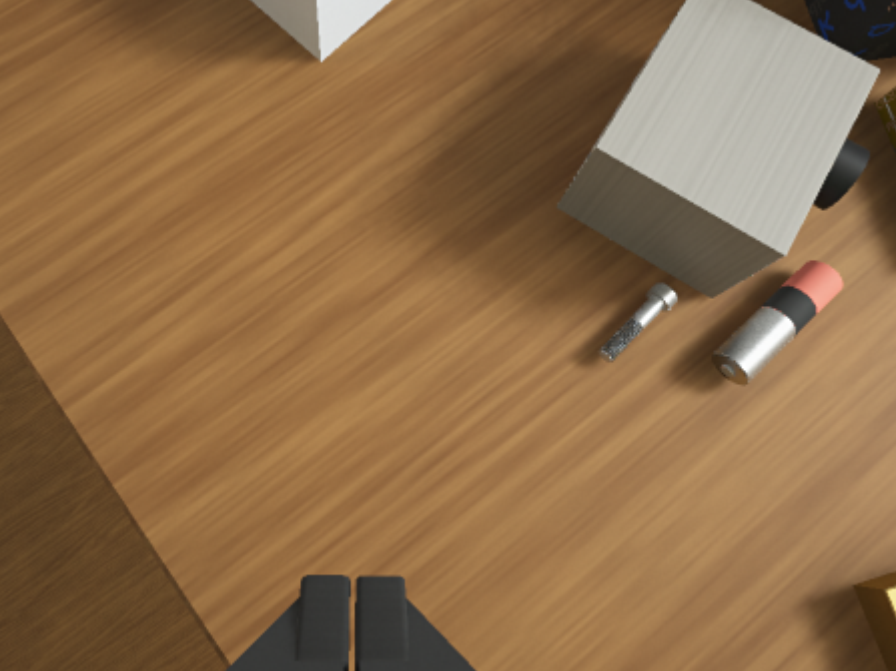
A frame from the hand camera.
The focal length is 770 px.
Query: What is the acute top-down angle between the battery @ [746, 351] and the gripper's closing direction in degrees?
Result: Around 42 deg.
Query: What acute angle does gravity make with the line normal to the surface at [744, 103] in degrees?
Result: Around 0 deg.
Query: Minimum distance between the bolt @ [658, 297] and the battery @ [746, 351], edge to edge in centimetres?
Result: Around 2.0 centimeters.
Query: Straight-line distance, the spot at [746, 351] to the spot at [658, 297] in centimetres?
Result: Around 3.2 centimeters.
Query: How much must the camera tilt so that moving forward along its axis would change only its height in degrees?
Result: Around 14 deg.
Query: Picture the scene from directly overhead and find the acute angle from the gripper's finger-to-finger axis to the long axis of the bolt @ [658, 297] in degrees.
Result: Around 45 deg.
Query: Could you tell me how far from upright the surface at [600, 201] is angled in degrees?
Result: Around 0 deg.
